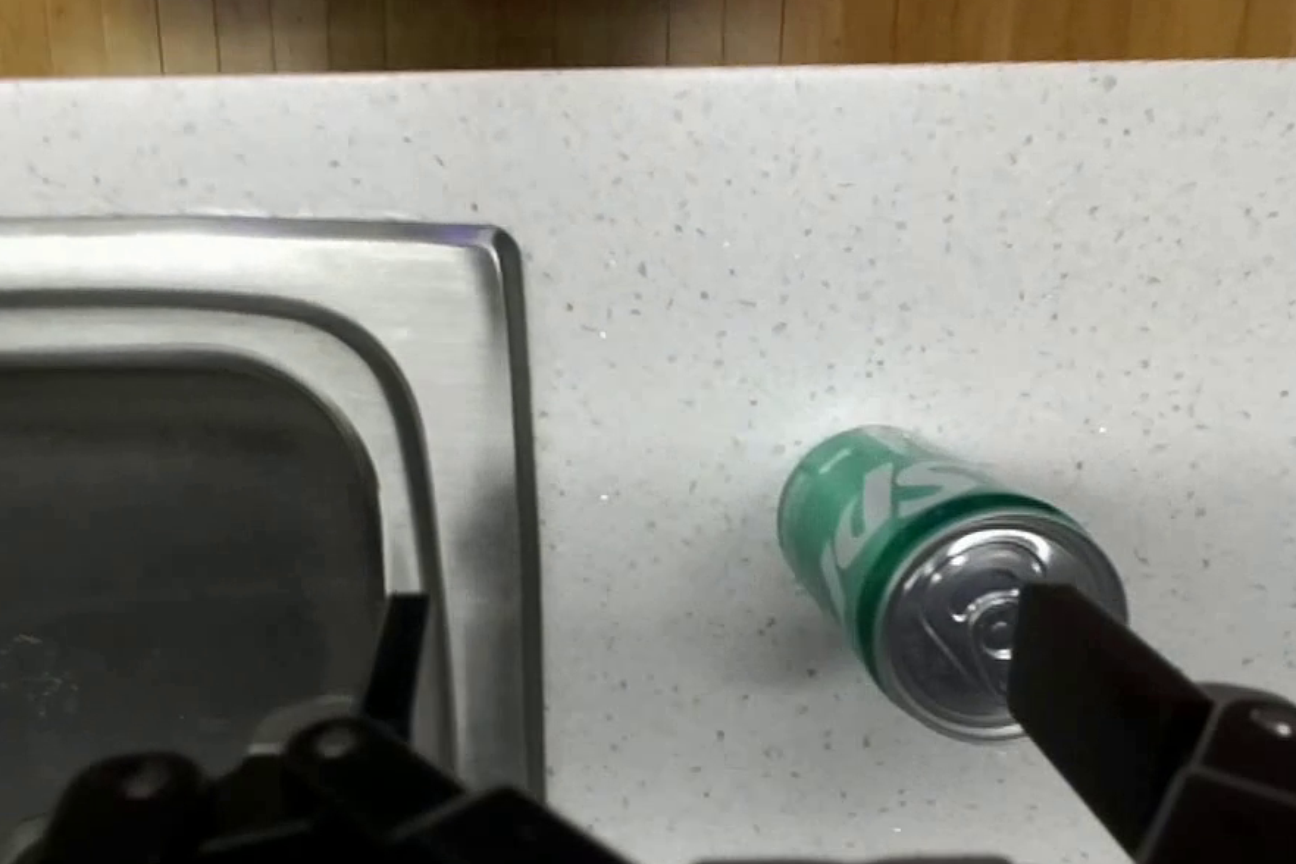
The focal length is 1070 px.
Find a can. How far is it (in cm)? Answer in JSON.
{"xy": [938, 578], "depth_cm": 23.4}
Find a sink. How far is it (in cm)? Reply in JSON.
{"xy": [462, 373], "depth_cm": 32.3}
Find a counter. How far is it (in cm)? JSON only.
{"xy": [689, 285], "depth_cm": 31.8}
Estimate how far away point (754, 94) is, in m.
0.305
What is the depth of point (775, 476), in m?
0.332
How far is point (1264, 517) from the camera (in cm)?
33.2
